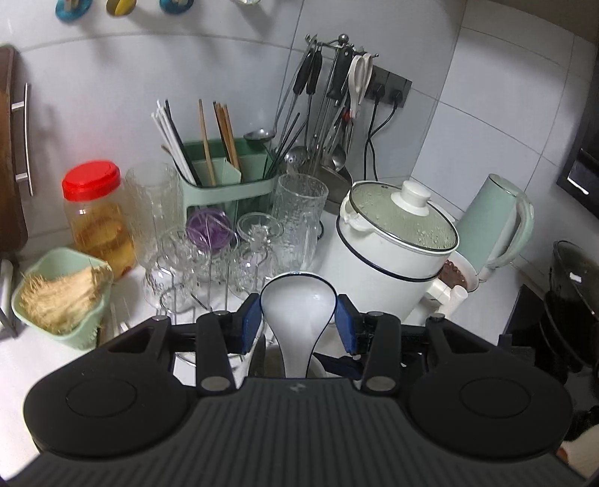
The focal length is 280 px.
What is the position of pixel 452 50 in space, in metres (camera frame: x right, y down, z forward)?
(0.518, -0.626, 0.687)

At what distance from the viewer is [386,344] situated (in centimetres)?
8.0

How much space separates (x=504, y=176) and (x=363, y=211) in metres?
0.696

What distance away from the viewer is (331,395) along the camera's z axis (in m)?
0.056

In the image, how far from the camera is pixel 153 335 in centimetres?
8.0

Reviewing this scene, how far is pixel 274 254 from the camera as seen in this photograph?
378mm

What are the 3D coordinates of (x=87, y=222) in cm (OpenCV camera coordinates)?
(-28.5, -1.8, 29.9)

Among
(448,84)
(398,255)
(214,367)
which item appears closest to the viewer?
(214,367)

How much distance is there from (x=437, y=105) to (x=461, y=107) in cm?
9.3

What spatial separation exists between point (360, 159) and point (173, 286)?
0.595 meters

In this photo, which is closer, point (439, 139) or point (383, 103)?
point (383, 103)

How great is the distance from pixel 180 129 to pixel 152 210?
0.528ft

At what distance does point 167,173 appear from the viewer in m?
0.374

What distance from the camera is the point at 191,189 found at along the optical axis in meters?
0.373

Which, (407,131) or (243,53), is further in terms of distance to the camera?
(407,131)

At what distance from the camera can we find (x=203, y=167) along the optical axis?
40.7 cm

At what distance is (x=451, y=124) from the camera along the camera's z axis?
798 mm

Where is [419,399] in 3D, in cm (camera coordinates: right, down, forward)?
(2.7, 3.6, 5.0)

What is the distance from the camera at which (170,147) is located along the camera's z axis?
0.327 metres

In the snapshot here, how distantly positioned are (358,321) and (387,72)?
684 mm

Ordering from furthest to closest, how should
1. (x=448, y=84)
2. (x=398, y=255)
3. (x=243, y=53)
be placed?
(x=448, y=84), (x=243, y=53), (x=398, y=255)

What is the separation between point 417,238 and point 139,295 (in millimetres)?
390
